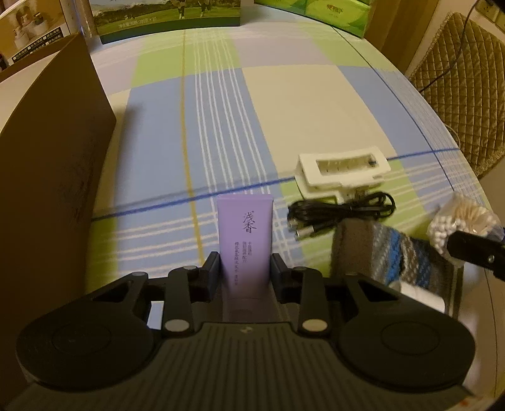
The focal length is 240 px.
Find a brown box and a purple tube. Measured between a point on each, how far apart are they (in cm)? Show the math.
Brown box: at (55, 137), depth ≈ 11.9 cm
Purple tube: at (244, 216), depth ≈ 12.0 cm
Difference across the image ≈ 14.1 cm
Depth difference = 12.0 − 11.9 = 0.1 cm
Distance = √(difference across the image² + depth difference²) = √(14.1² + 0.1²) = 14.1 cm
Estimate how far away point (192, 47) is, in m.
0.296
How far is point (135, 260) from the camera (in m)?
0.164
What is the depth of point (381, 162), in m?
0.185
